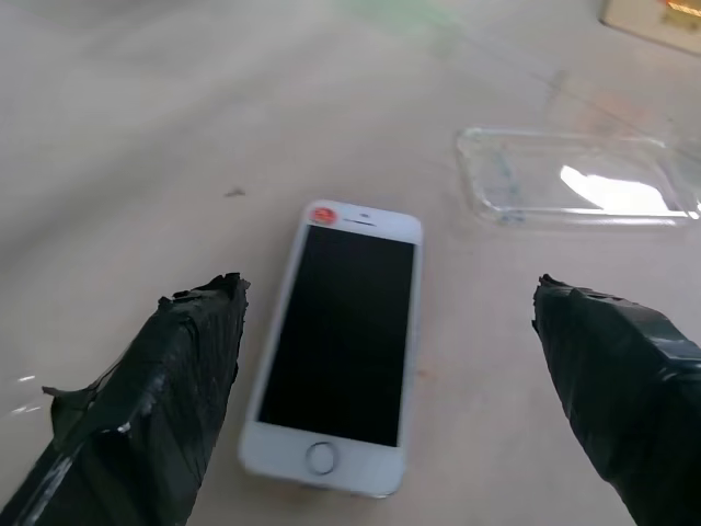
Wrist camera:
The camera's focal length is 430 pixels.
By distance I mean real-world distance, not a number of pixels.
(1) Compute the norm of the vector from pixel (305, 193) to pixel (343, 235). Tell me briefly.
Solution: roughly 31 mm
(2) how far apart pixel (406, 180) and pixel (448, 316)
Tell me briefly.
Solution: Somewhere around 72 mm.
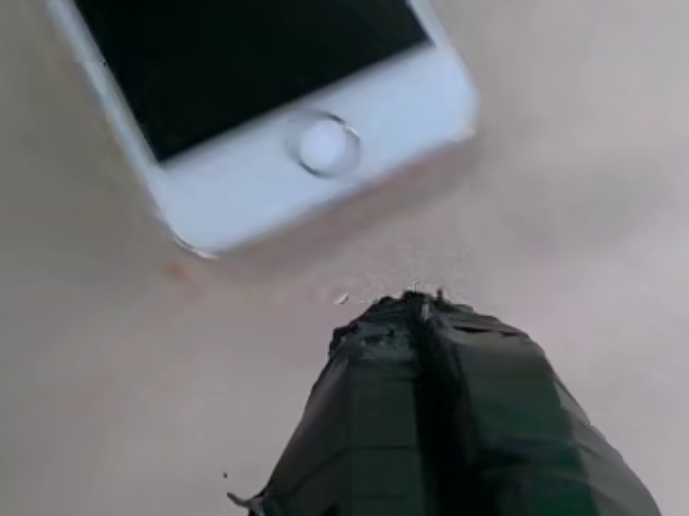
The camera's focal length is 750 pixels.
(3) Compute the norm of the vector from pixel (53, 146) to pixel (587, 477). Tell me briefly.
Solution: roughly 92 mm
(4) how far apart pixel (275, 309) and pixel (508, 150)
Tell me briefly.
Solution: Somewhere around 51 mm.
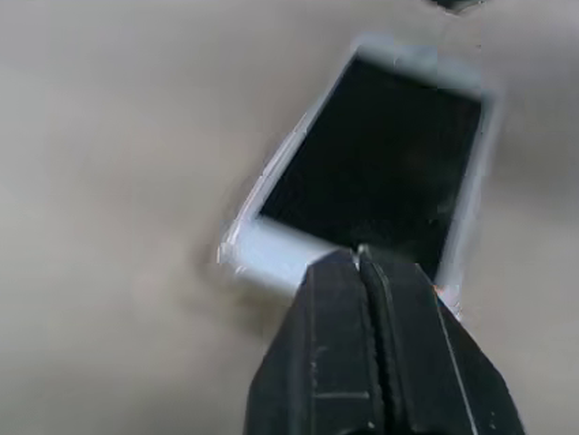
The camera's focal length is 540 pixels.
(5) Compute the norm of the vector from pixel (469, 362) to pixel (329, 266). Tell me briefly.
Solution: roughly 27 mm
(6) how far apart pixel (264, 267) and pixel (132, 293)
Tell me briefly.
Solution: Somewhere around 30 mm.
